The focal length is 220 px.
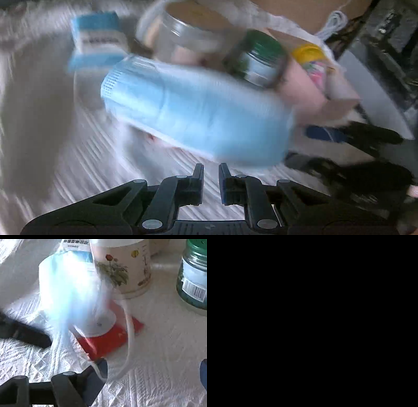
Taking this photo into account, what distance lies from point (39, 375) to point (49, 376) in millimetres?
12

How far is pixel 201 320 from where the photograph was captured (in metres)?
0.228

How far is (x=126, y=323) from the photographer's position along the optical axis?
244mm

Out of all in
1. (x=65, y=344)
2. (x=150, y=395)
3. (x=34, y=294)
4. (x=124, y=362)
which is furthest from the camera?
(x=34, y=294)

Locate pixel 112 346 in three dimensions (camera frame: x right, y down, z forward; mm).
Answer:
(8, 23, 225)

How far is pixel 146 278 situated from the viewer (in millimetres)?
272

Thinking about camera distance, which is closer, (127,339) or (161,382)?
(161,382)

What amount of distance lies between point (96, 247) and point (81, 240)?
109mm

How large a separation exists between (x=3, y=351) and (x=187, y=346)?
20.9cm

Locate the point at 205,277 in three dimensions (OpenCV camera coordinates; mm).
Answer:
(96, -44, 197)

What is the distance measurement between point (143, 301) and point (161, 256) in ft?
0.369

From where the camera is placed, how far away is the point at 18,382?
0.288 ft

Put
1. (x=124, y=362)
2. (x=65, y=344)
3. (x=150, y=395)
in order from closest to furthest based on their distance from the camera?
(x=150, y=395)
(x=124, y=362)
(x=65, y=344)

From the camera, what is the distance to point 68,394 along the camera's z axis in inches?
3.16

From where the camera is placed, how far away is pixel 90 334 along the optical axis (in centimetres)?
23.3

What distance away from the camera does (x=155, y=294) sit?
0.275 metres

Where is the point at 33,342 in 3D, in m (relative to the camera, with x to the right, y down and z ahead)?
(-0.061, 0.017, 0.188)

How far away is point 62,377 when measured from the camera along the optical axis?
0.314ft

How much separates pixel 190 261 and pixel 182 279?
0.084 feet

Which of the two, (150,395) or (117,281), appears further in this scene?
(117,281)

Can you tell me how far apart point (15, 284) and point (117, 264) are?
0.197 metres

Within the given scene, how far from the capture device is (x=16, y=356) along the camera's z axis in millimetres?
243
